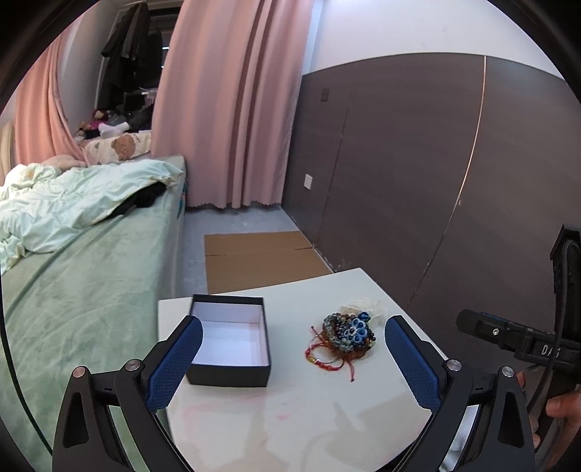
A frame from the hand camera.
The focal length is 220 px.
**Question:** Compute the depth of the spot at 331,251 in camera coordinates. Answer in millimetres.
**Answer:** 1238 mm.

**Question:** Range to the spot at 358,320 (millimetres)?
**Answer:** 316 mm.

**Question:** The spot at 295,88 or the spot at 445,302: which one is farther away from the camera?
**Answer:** The spot at 295,88.

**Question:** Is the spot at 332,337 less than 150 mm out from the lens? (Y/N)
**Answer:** N.

